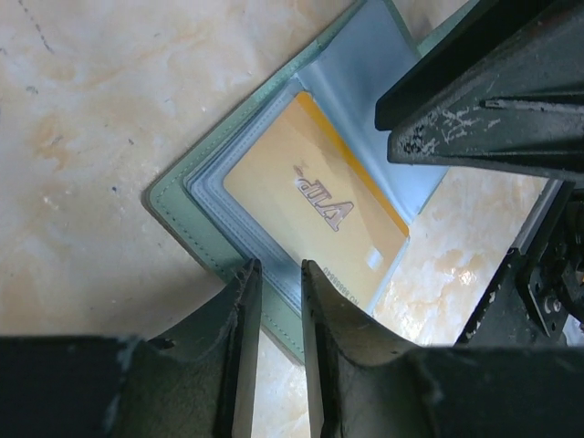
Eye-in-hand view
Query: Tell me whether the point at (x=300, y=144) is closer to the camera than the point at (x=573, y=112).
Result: No.
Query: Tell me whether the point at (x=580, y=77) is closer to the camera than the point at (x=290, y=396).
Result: Yes.
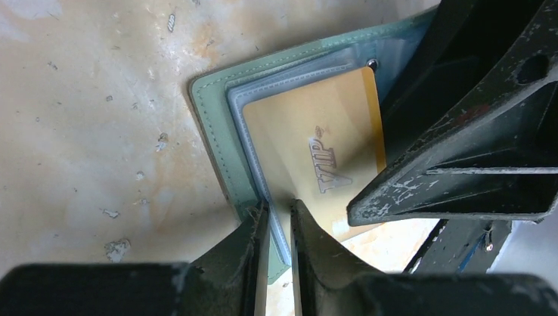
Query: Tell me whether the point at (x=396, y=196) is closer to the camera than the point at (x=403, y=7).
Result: Yes.
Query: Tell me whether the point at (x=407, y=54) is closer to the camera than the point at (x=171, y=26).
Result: No.
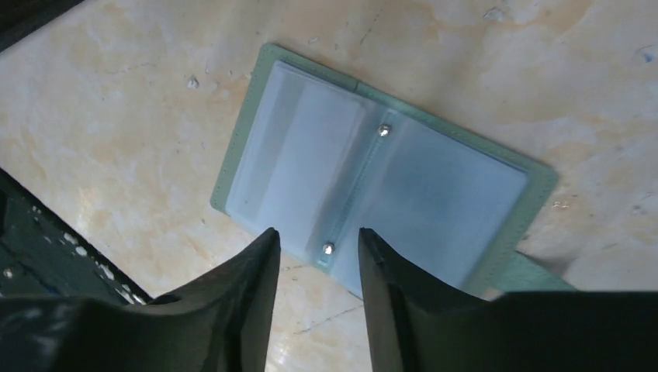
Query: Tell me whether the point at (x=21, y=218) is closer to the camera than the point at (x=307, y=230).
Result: No.
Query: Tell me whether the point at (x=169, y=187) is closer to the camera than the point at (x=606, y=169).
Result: No.
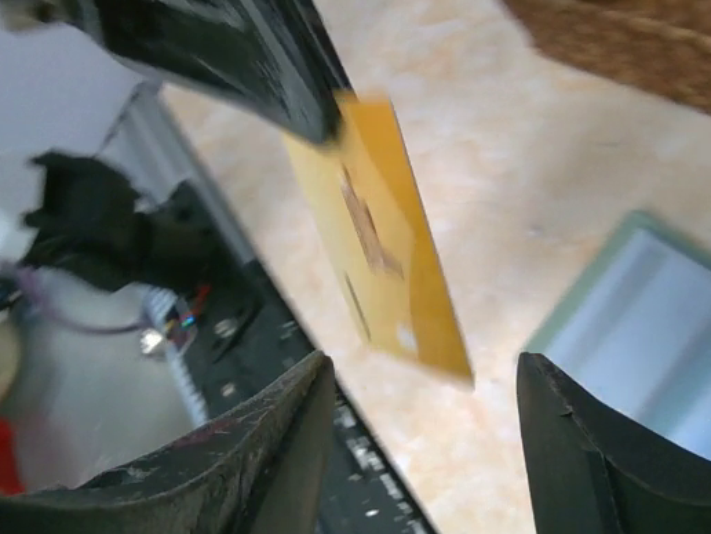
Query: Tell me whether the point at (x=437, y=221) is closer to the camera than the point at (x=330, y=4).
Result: Yes.
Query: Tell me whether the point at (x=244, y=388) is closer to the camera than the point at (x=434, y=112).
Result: No.
